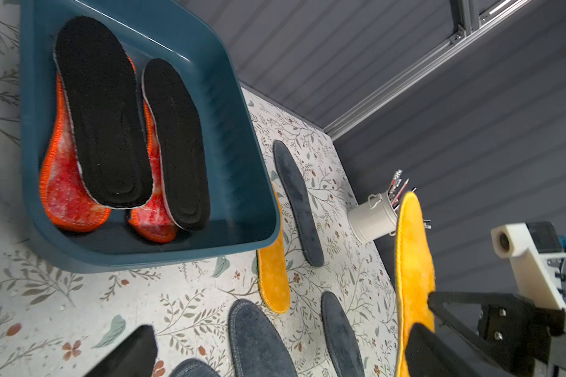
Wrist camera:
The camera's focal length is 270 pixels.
> would the black insole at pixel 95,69 travel farther from the camera or closer to it on its way to the white pencil bucket at pixel 371,218?
Farther.
> In the frame, is the white pencil bucket at pixel 371,218 to the right or to the left of the black insole?
Right.
> Quick check: is the black insole too wide for fingers that open to 9 centimeters? Return a boolean.
False
